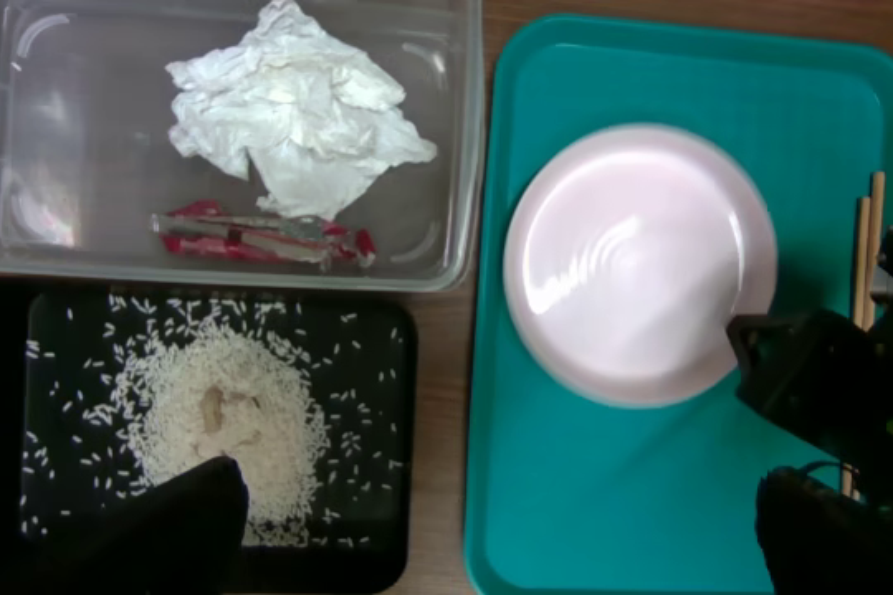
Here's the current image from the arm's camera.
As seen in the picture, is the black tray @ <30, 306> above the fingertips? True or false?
true
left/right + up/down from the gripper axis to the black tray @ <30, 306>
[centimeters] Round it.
left 31 cm; down 9 cm
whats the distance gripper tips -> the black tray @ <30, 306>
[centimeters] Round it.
40 cm
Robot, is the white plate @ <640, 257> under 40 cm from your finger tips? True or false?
true
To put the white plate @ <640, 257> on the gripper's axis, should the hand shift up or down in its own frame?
down
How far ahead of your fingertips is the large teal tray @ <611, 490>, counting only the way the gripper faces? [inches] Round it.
8 in
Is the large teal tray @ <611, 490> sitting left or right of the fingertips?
right
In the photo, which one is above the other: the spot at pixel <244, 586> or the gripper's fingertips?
the gripper's fingertips
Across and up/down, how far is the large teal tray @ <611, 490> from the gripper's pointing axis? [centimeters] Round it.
right 8 cm; down 22 cm
